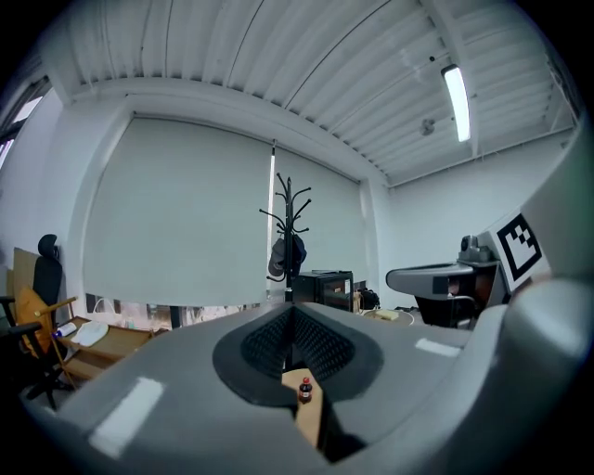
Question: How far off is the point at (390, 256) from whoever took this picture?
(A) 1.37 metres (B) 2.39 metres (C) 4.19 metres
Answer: (B) 2.39 metres

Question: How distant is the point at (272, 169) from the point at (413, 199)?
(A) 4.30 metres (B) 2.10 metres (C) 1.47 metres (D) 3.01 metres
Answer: (D) 3.01 metres

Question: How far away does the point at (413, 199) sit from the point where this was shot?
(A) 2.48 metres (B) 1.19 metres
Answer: (A) 2.48 metres

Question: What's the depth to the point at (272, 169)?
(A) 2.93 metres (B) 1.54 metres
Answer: (B) 1.54 metres

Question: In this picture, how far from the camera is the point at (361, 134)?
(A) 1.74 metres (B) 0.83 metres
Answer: (A) 1.74 metres

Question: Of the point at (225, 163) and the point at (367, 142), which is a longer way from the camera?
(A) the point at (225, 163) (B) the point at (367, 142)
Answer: (B) the point at (367, 142)

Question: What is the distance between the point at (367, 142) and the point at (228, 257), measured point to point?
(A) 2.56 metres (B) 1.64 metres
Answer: (A) 2.56 metres

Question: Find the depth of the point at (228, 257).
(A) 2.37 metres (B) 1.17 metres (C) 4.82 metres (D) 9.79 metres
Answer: (B) 1.17 metres

